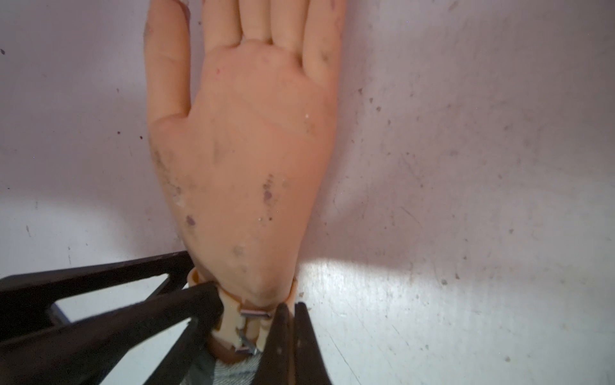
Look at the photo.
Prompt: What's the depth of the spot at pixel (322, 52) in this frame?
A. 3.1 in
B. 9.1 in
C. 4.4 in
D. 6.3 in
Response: A

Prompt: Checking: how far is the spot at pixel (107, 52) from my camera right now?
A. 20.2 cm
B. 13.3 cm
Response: B

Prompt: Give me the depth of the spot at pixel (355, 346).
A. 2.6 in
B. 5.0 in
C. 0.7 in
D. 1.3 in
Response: B

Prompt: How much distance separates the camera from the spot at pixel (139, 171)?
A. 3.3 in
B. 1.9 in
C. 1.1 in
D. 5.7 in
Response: D

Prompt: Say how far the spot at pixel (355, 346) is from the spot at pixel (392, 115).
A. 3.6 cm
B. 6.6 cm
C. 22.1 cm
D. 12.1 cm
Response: D

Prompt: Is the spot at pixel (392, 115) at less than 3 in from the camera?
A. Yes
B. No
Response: B

